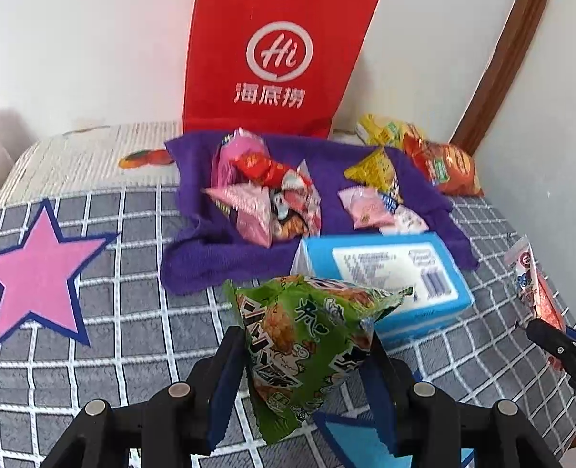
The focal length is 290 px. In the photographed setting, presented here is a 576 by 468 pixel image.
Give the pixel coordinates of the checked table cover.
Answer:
(115, 357)

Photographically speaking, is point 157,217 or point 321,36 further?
point 321,36

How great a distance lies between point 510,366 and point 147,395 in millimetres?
373

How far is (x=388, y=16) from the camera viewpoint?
40.8cm

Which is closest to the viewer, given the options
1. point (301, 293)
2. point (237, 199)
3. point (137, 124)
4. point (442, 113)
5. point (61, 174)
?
point (301, 293)

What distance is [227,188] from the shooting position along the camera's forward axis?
25.9 cm

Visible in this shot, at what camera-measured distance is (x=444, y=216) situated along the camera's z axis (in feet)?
1.208

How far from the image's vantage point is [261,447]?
16.2cm

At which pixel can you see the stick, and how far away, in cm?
(537,291), 16.3 cm

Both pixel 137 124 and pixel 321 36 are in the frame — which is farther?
pixel 137 124

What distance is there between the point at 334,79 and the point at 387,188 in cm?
17.3

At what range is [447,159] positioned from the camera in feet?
1.521

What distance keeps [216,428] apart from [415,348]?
0.231 m

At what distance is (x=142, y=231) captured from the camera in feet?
0.883

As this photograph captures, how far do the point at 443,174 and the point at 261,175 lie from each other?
1.159 feet

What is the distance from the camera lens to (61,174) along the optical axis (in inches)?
11.83

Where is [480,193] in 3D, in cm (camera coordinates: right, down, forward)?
(39.5, -9.3, 50.9)

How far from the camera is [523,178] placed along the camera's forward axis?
0.543m

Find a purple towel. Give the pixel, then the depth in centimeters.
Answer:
(206,243), 23.2 centimeters

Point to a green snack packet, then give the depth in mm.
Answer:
(306, 333), 92 mm

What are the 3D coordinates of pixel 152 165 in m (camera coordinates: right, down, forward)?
(-0.179, -0.093, 0.351)
